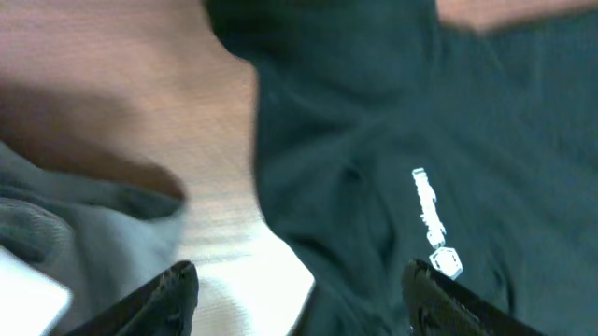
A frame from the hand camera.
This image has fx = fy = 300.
**Question:** Estimate how far the grey fabric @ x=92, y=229 sits to the left or right of the gripper tips.
**Answer:** Lining my fingers up with the grey fabric takes a sideways move of 0.113 m to the left.

**Question:** i need the depth for the grey fabric
**Answer:** The grey fabric has a depth from the camera of 0.164 m.

